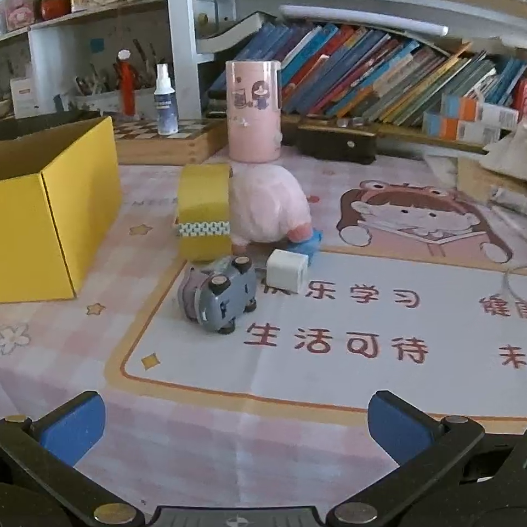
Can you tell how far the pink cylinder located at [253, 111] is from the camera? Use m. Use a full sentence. Measured from the camera, the pink cylinder located at [253, 111] is 0.56 m away.
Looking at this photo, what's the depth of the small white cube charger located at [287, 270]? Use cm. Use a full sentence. The range from the camera to the small white cube charger located at [287, 270] is 33 cm.
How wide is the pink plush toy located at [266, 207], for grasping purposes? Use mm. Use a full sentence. A gripper closing on the pink plush toy located at [266, 207] needs an opening of about 66 mm.
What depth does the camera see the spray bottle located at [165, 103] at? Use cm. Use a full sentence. Along the camera's viewing axis, the spray bottle located at [165, 103] is 58 cm out.
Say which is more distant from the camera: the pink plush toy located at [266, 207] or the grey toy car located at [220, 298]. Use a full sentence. Comparing the pink plush toy located at [266, 207] with the grey toy car located at [220, 298], the object at greater depth is the pink plush toy.
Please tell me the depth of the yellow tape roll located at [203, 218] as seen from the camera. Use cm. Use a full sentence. Along the camera's viewing axis, the yellow tape roll located at [203, 218] is 33 cm out.
